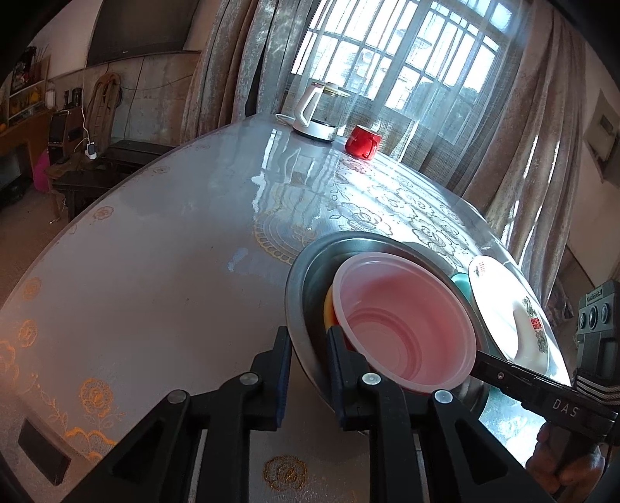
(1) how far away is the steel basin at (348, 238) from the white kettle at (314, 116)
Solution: Around 594 mm, point to point.
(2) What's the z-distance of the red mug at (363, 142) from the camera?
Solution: Estimated at 566 mm.
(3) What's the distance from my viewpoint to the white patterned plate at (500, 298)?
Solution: Estimated at 275 mm.
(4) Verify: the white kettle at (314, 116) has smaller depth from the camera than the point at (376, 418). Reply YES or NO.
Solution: NO
